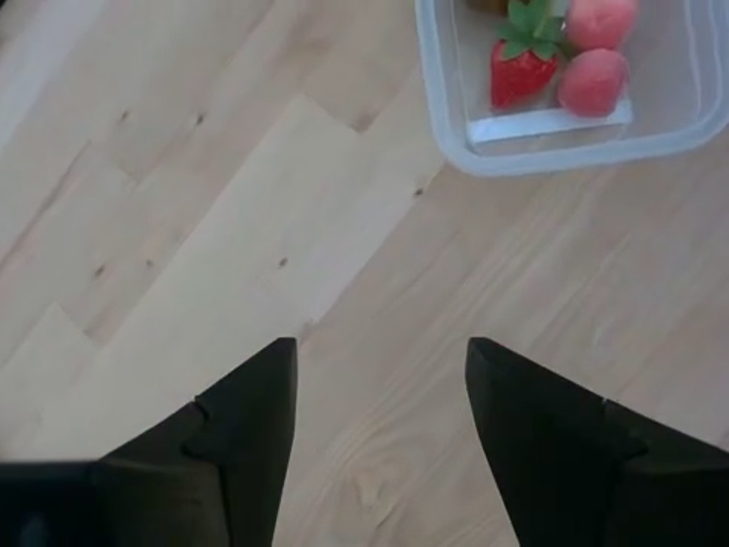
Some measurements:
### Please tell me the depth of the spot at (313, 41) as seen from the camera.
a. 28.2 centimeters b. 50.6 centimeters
a.

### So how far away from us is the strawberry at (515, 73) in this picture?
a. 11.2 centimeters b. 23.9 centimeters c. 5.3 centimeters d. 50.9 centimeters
b.

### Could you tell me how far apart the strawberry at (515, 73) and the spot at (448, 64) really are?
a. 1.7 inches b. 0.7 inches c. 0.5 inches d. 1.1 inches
a.

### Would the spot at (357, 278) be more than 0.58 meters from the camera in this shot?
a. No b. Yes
a.

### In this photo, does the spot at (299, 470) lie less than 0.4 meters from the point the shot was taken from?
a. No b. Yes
b.

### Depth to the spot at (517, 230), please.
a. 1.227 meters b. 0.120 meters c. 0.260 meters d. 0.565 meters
c.

